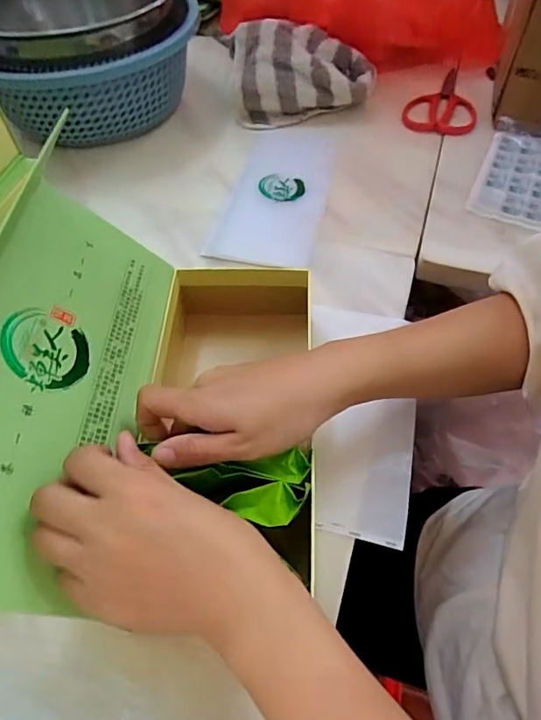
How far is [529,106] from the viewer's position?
1.894ft

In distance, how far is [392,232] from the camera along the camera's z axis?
0.533m

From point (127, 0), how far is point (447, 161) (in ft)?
1.587

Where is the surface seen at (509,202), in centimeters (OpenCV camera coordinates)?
(26.8, -17.7, 52.9)

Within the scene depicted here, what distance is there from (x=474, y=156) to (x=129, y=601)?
23.96 inches

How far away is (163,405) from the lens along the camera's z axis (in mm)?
307

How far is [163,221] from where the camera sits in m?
0.553

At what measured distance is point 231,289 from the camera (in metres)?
0.437

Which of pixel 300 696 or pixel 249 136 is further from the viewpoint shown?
pixel 249 136

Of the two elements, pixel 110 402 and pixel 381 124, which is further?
pixel 381 124

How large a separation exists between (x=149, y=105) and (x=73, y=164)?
121 millimetres

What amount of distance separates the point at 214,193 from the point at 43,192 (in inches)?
10.68

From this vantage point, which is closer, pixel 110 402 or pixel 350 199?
pixel 110 402

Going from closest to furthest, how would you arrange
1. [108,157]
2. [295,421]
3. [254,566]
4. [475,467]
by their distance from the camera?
1. [254,566]
2. [295,421]
3. [108,157]
4. [475,467]

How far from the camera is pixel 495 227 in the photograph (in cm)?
50.9

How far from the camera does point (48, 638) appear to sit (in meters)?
0.269

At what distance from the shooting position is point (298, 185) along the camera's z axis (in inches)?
22.51

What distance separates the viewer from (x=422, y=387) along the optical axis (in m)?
0.348

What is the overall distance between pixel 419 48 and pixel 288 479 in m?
0.708

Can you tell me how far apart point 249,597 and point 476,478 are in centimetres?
86.3

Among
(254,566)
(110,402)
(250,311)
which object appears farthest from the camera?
(250,311)

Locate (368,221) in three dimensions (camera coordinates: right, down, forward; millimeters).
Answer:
(112, -158, 545)

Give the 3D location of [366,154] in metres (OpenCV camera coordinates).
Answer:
(0.124, -0.267, 0.615)
